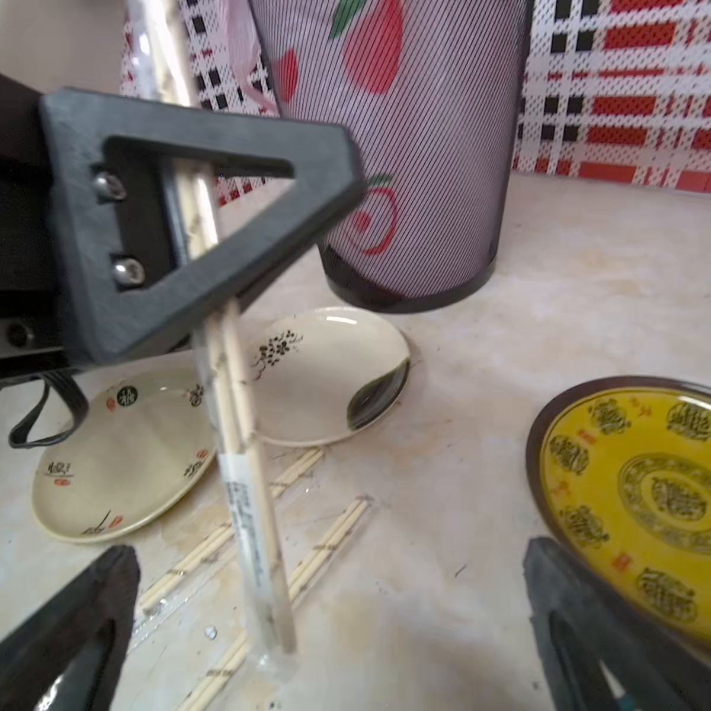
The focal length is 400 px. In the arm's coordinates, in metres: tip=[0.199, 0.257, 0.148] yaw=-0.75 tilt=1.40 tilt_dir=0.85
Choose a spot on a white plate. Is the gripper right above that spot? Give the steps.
White plate: at (328, 356)
Where the gripper would land: below the image
Offset right in the image ≈ -0.023 m
Offset up in the image ≈ 0.241 m
Image right, in the arm's axes = (cos(yaw), sin(yaw)) = (cos(-0.75), sin(-0.75)) = (0.732, -0.682)
Image up, in the arm's axes = (-sin(yaw), cos(yaw)) = (0.682, 0.732)
Move = offset right · image right + offset up · image up = -0.023 · (0.732, -0.682) + 0.241 · (0.682, 0.732) = (0.148, 0.192) m
New position = tip + move = (0.199, 0.257) + (0.148, 0.192) = (0.347, 0.449) m
Length of the move = √(0.148² + 0.192²) = 0.242 m
Lined up (within 0.02 m)? 0.242 ≥ 0.02, so no
